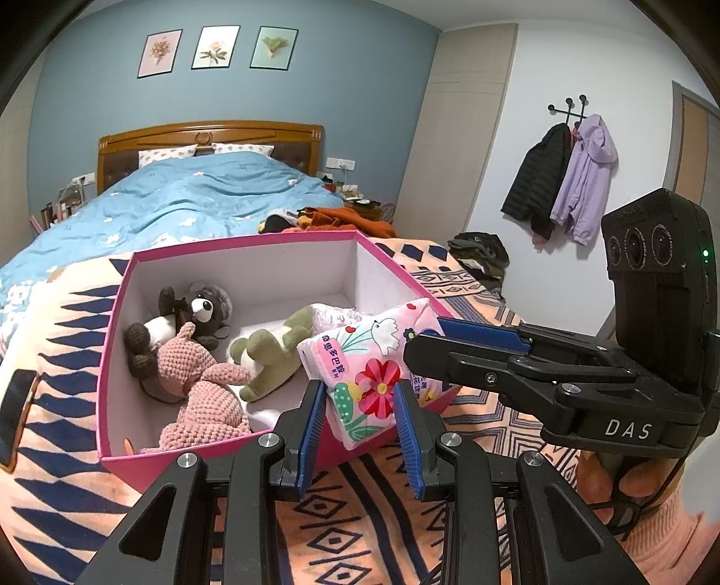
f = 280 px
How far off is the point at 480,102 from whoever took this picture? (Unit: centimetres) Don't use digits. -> one hundred thirty-eight centimetres
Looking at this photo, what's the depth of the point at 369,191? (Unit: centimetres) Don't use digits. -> two hundred twenty-nine centimetres
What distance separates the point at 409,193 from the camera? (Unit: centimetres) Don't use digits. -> two hundred twenty-six centimetres
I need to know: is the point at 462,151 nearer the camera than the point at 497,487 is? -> nope
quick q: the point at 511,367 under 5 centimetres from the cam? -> nope
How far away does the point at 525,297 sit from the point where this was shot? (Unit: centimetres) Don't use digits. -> one hundred forty-five centimetres
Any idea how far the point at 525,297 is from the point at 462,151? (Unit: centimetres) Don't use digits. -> one hundred thirteen centimetres
